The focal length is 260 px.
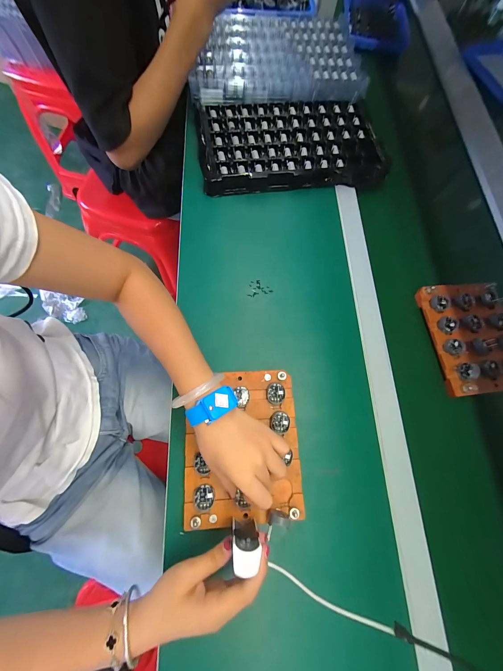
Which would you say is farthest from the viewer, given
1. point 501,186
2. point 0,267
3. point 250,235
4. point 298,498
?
point 501,186

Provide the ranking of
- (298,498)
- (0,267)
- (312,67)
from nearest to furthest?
(0,267)
(298,498)
(312,67)

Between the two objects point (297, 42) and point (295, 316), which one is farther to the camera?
point (297, 42)

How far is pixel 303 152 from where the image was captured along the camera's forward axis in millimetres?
505

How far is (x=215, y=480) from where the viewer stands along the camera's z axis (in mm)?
337

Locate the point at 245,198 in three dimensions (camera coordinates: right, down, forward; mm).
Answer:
(-12, -257, 493)

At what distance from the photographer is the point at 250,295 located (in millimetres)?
436

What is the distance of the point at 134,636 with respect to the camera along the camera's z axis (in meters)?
0.24

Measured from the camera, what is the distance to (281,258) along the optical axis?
18.73 inches

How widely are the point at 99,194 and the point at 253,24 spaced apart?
2.969 feet

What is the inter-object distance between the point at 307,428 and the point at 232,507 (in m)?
0.14

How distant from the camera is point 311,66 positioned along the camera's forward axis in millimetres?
547

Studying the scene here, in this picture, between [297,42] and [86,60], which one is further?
[297,42]

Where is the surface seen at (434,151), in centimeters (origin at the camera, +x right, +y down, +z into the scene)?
(77.7, -78.1, 111.7)

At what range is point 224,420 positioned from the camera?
286 millimetres

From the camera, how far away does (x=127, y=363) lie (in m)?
0.47

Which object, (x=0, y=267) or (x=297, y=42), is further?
(x=297, y=42)

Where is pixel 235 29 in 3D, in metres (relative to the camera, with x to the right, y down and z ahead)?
(-0.033, -0.617, 0.530)

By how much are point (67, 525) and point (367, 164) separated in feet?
2.55

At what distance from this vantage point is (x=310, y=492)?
35.5 centimetres

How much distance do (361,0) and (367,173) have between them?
58.7cm

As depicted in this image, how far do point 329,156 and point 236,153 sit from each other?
0.18m

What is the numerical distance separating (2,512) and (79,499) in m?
0.09
